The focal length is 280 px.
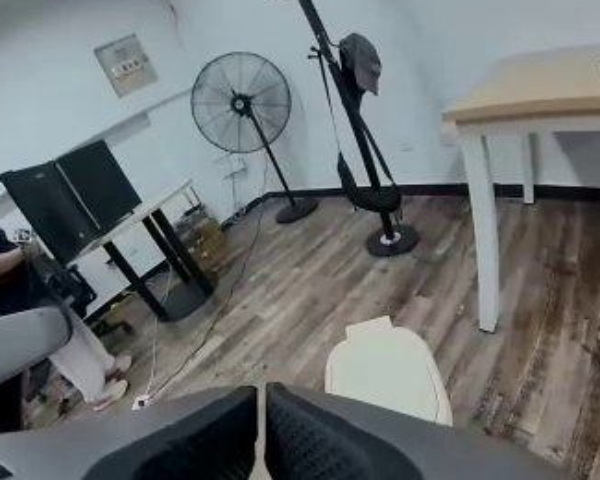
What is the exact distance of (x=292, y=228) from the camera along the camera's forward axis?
2.487 meters

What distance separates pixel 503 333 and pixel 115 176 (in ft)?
7.162

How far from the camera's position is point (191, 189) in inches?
115.44

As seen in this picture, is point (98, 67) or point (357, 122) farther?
point (98, 67)

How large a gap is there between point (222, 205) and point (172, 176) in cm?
69.8

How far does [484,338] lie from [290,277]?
1.151 metres

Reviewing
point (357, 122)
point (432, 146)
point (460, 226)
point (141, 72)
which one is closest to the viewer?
point (357, 122)

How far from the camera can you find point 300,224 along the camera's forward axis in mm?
2493

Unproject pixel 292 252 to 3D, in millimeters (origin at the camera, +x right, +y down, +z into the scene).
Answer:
(-54, 90, 2111)

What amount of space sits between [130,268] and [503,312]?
2239 mm

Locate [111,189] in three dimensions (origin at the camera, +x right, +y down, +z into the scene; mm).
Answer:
(-1166, -331, 1501)

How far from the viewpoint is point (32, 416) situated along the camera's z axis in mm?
1351

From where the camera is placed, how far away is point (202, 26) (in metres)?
2.412

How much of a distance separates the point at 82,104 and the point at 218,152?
1592 millimetres

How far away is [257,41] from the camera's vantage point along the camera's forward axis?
2165 mm

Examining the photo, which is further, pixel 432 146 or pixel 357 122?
pixel 432 146

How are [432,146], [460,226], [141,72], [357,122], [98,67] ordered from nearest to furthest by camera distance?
1. [357,122]
2. [460,226]
3. [432,146]
4. [98,67]
5. [141,72]

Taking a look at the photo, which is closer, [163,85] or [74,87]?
[74,87]

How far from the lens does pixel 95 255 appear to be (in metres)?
2.431

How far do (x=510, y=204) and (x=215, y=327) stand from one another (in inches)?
77.65

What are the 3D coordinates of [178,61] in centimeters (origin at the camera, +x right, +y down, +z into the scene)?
(-130.8, -204.8, 268.5)

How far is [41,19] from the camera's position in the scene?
1.648 m

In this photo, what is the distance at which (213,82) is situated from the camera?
7.094 ft
